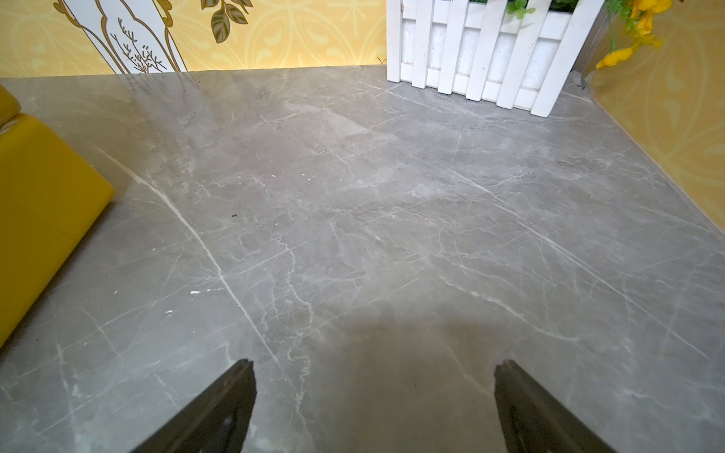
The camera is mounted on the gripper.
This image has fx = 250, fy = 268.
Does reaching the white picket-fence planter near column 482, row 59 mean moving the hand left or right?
Right.
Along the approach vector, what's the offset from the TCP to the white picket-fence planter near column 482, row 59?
259 millimetres.
